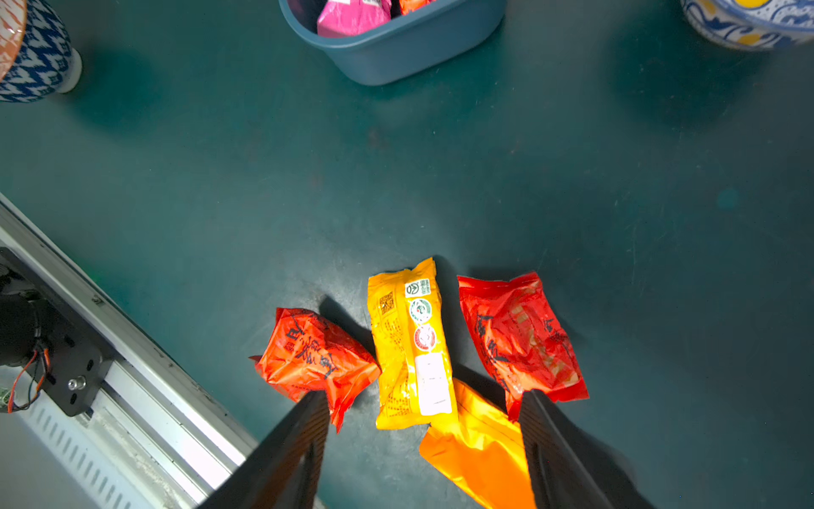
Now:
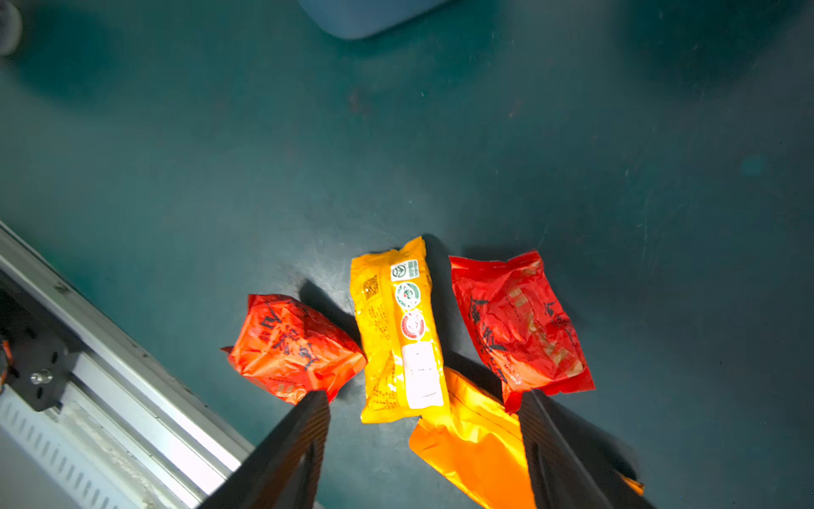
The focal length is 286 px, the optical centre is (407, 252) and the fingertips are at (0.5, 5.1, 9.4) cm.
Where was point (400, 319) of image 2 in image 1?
[414, 332]
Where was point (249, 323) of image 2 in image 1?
[276, 333]
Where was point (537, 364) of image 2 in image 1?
[537, 375]
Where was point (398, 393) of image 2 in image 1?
[411, 400]
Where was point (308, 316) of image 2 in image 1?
[328, 329]
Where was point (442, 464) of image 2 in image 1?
[450, 470]
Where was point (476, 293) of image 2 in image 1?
[482, 309]
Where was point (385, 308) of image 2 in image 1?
[400, 321]
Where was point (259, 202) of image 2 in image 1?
[284, 224]
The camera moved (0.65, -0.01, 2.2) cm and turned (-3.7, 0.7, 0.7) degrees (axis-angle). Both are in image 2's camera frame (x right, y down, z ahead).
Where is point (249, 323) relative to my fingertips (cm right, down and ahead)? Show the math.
Match in image 1: (276, 333)
Lens distortion: small
Corrected for the turn = (276, 333) rotated by (3.7, -0.7, -0.7) degrees = (275, 315)
Disparity in x = 275 - 249 = 26 px
Pixels from centre = 275 - 407 = -132 px
Depth = (focal length · move right - pixels from centre · move ahead) / disparity = (286 · 0.65 - (-132) · 2.2) / 26 = (185.9 - (-290.4)) / 26 = 476.3 / 26 = 18.3 cm
Right of the camera ≈ -10.2 cm
Down from the camera ≈ 4.3 cm
From the fingertips = (right, down, depth) - fingertips = (-10.2, 4.3, 18.3) - (0.5, 5.1, 9.4) = (-10.7, -0.8, 8.9) cm
Would the fingertips close on that exact spot? no
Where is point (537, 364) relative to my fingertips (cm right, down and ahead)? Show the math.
Match in image 1: (537, 375)
Lens distortion: small, but non-square pixels can throw off triangulation
Depth by eye ≈ 15.7 cm
Right of the camera ≈ 7.1 cm
Down from the camera ≈ 5.8 cm
From the fingertips = (right, down, depth) - fingertips = (7.1, 5.8, 15.7) - (0.5, 5.1, 9.4) = (6.6, 0.7, 6.3) cm
Would the fingertips close on that exact spot? no
